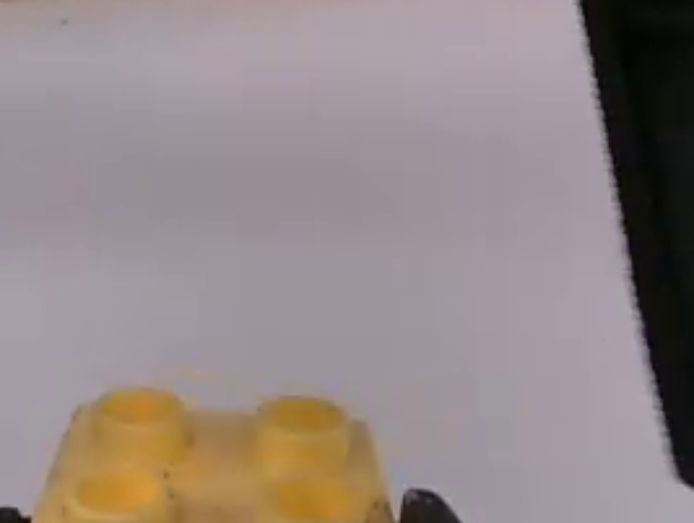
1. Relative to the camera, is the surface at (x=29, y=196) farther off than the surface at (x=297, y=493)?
Yes
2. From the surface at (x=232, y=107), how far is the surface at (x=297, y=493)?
34.8 centimetres
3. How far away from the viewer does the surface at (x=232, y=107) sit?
42.2 centimetres
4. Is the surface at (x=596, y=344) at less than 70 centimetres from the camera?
Yes
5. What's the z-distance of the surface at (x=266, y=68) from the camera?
43.8 centimetres
